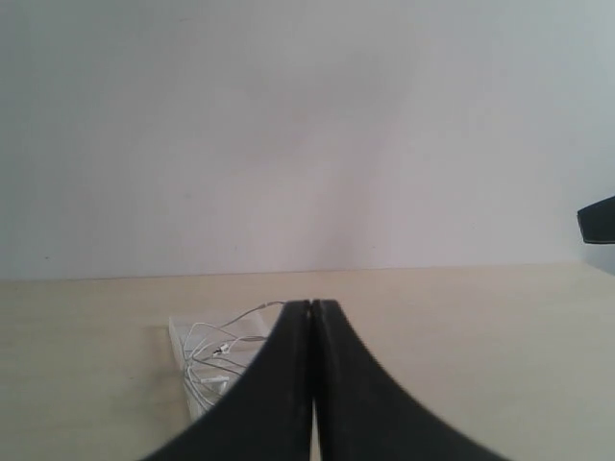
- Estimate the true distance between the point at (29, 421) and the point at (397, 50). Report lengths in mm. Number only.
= 635
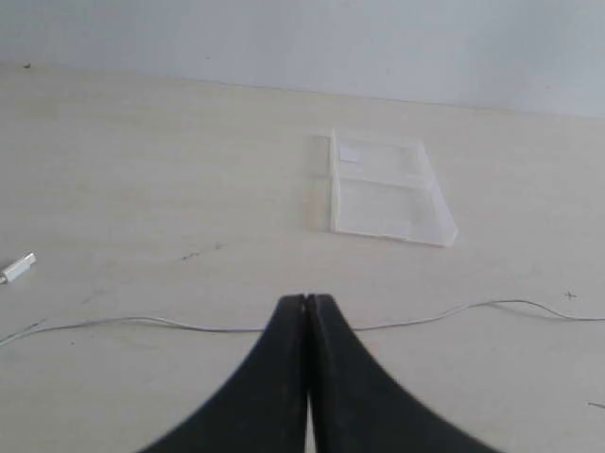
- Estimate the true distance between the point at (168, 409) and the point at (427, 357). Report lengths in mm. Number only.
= 173
